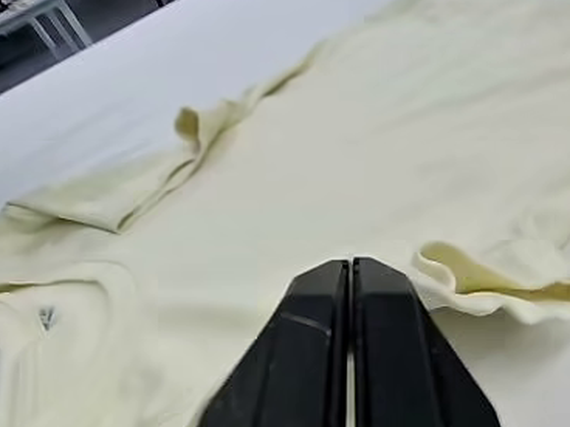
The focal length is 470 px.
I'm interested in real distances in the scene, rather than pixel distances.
point-to-point distance the point at [518, 143]–the point at [536, 180]: 3.4 cm
depth to the point at [307, 348]: 6.6 cm
camera-nearest of the point at [536, 180] and the point at [230, 126]: the point at [536, 180]
